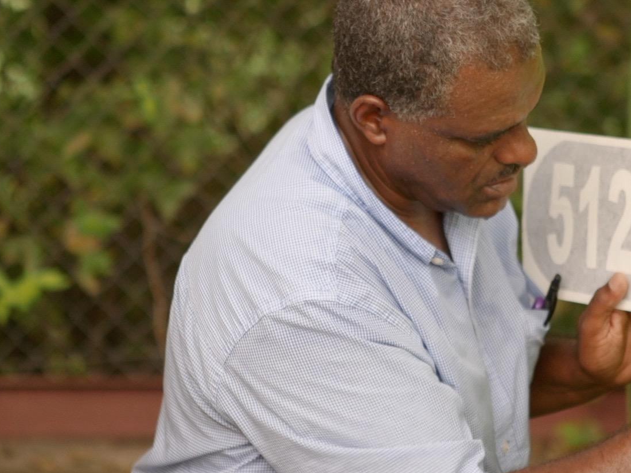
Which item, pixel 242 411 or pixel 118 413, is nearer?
pixel 242 411

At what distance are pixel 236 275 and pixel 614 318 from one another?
0.81 meters

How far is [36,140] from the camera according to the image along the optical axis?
8017 mm

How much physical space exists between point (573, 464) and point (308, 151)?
2.11ft

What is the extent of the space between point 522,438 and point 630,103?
1485mm

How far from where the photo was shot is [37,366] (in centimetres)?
825

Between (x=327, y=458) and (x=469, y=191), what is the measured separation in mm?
514

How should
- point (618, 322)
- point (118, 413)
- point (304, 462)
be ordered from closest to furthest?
point (304, 462) → point (618, 322) → point (118, 413)

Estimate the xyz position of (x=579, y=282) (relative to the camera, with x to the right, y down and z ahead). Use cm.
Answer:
(42, 7, 401)

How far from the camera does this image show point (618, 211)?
385cm

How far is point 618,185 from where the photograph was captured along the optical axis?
3839 mm

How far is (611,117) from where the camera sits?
8.42 m

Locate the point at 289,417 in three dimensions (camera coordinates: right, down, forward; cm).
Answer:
(-3, 24, 336)

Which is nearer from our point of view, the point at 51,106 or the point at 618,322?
the point at 618,322

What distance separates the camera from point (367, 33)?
3453mm

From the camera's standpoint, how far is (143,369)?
855cm

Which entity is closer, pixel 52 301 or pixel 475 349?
pixel 475 349

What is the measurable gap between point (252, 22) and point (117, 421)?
139cm

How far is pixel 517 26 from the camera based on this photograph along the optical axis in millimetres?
3378

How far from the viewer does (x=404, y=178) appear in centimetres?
367

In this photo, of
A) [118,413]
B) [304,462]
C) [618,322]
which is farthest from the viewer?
[118,413]

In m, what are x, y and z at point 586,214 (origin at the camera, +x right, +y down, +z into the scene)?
(0.43, -0.03, 3.95)

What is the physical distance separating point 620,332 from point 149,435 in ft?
12.9
